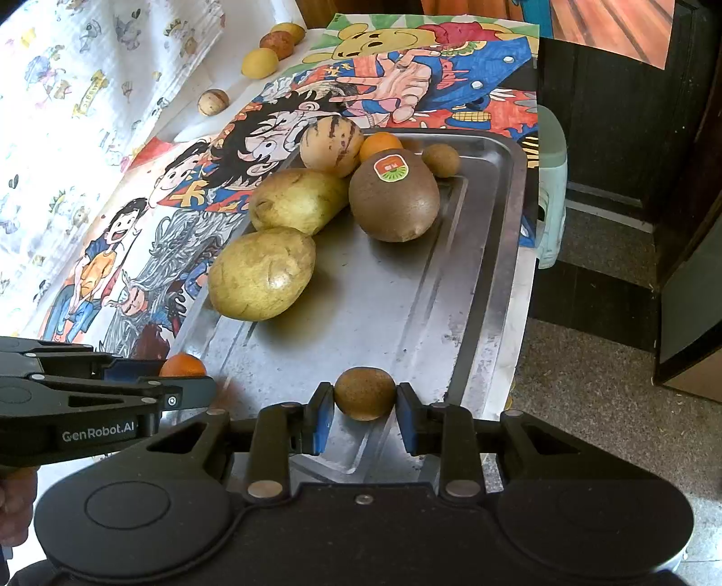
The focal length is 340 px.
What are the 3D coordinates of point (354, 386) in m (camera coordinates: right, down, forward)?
(-0.004, 0.030, 0.136)

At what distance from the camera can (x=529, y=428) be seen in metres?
0.077

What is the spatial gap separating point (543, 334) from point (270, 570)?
843 mm

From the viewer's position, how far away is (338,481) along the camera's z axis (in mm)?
157

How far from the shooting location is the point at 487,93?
25.4 cm

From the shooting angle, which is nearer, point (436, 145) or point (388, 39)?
point (436, 145)

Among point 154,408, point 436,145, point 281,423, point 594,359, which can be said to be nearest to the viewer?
point 281,423

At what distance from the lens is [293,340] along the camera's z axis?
20.2 cm

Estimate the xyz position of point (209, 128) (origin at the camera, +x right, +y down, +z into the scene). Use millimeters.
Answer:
(-222, -263, 395)

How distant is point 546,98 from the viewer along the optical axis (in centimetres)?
63.1

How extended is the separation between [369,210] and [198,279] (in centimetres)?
14.8

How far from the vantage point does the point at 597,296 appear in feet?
2.434

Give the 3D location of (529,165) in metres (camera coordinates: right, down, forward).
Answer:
(0.123, -0.109, 0.212)

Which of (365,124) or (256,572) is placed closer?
(256,572)

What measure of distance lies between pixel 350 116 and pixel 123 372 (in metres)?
0.304

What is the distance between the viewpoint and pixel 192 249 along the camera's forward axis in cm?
27.0

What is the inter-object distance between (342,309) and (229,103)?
43.3 centimetres

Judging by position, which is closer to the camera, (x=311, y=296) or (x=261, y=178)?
(x=311, y=296)

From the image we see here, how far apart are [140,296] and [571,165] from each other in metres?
1.048

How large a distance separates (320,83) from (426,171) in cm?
28.1

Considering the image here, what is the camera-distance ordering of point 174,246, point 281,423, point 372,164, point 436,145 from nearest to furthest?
point 281,423 → point 372,164 → point 436,145 → point 174,246

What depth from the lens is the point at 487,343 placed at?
0.157 meters

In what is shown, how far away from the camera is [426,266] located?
0.652 ft
